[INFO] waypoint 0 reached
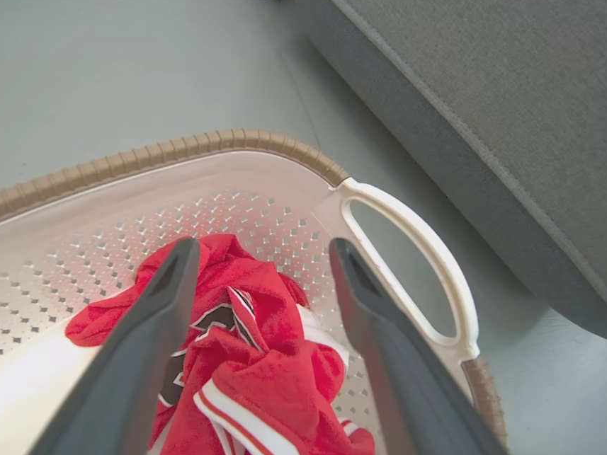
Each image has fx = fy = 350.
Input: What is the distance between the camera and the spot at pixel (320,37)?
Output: Somewhere near 15.1 inches.
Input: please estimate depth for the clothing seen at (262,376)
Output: About 7.1 inches.
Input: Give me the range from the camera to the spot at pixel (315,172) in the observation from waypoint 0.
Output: Roughly 7.9 inches from the viewpoint.
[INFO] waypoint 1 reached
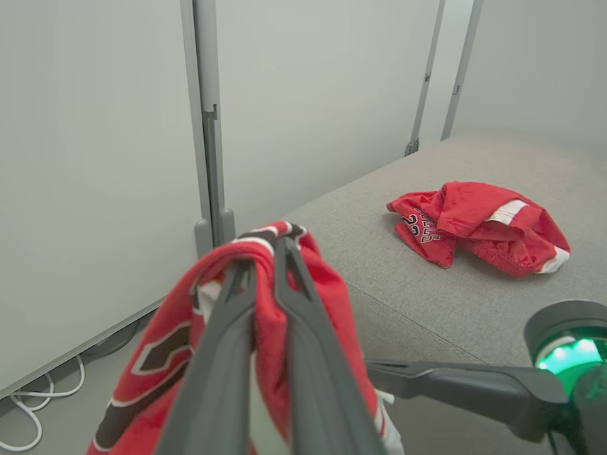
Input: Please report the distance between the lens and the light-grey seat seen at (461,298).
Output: 17.6 inches from the camera.
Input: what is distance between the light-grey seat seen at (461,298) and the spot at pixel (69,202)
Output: It comes to 24.7 inches.
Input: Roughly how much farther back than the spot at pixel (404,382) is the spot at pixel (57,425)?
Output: Close to 18.4 inches.
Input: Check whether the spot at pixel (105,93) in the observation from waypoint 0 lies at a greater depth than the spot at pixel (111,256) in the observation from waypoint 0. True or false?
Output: True
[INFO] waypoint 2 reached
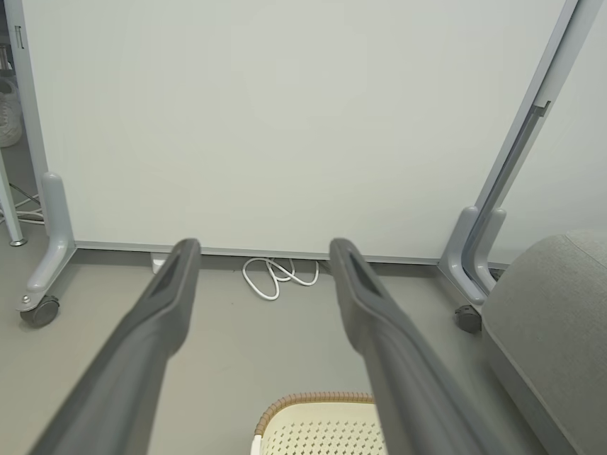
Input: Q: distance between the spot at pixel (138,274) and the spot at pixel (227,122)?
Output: I get 16.9 inches.
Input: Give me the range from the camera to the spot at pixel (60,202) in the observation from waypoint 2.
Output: It's roughly 27.1 inches from the lens.
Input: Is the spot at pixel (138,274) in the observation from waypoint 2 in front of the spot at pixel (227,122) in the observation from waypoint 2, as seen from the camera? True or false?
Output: False
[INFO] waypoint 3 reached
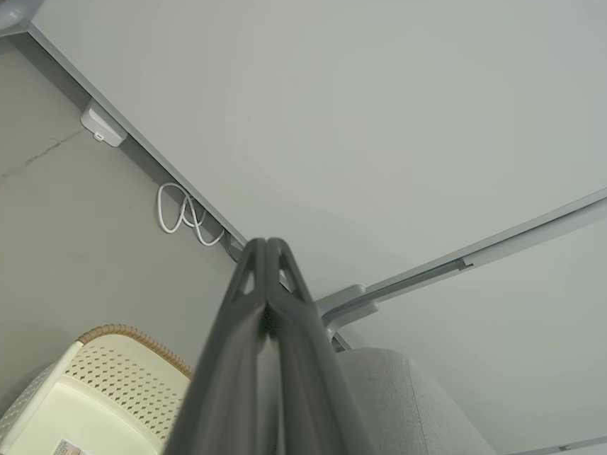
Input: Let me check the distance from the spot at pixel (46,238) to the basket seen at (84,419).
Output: My estimate is 11.1 inches.
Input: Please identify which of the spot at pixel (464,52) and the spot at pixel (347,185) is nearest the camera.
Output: Looks like the spot at pixel (464,52).
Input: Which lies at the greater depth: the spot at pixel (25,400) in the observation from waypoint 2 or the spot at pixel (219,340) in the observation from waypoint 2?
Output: The spot at pixel (219,340) in the observation from waypoint 2 sits farther back.
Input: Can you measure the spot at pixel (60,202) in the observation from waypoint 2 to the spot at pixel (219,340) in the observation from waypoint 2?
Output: Around 17.7 inches.
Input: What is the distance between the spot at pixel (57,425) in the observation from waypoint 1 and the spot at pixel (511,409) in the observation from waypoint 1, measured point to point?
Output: 31.0 inches or so.
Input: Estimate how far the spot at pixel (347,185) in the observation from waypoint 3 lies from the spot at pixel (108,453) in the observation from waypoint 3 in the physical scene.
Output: Around 24.9 inches.
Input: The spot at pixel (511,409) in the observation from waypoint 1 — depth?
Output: 5.2 inches.
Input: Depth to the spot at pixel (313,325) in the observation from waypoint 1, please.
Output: Maybe 2.7 inches.
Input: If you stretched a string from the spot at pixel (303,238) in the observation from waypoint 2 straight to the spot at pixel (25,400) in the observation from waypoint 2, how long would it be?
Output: Looks like 24.2 inches.
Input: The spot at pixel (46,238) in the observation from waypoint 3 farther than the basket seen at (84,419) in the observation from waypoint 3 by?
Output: The spot at pixel (46,238) in the observation from waypoint 3 is 3.1 inches farther back.
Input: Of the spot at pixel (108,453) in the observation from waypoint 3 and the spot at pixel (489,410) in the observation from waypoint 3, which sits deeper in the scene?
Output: It would be the spot at pixel (489,410) in the observation from waypoint 3.
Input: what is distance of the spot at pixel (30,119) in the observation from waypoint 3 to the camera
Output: It's roughly 23.1 inches from the lens.
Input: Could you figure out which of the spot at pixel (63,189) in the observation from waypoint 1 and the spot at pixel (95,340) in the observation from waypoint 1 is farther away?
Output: It's the spot at pixel (95,340) in the observation from waypoint 1.
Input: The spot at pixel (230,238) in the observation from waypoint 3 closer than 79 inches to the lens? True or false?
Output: True
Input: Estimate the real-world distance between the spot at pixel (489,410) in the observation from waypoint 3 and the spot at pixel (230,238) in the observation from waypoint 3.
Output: approx 43.1 inches
